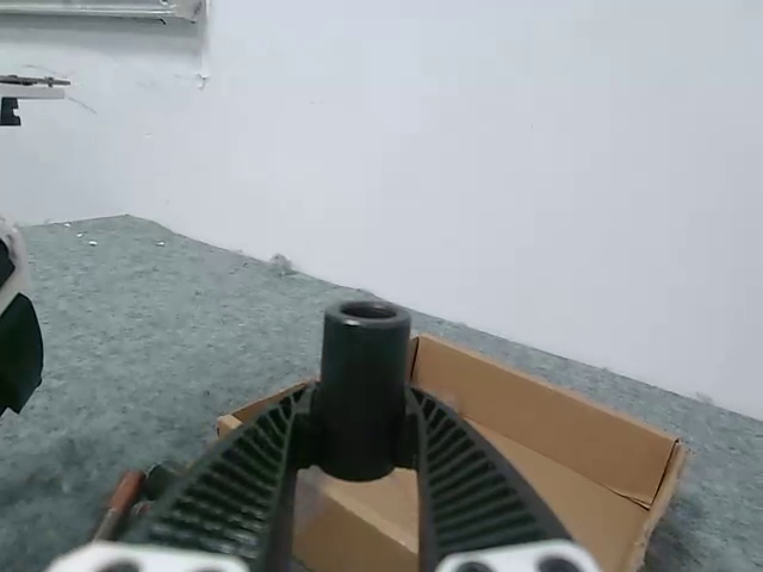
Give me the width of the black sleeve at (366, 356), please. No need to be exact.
2 centimetres
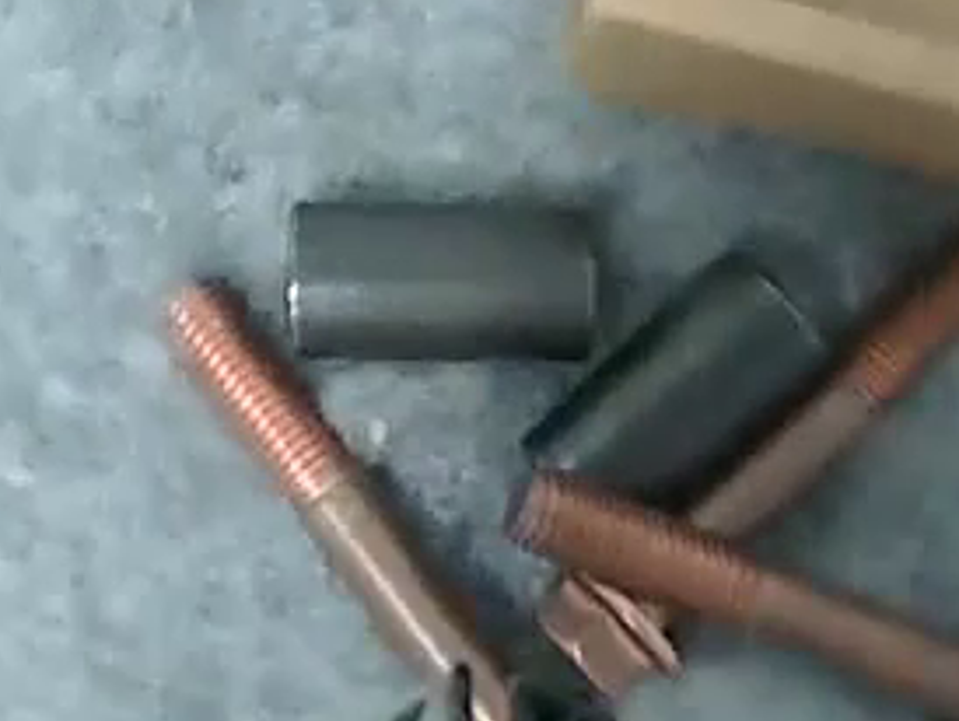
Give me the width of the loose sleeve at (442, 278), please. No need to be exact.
2 centimetres
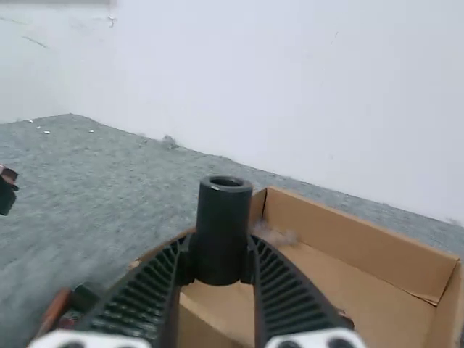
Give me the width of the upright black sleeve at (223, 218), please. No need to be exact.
2 centimetres
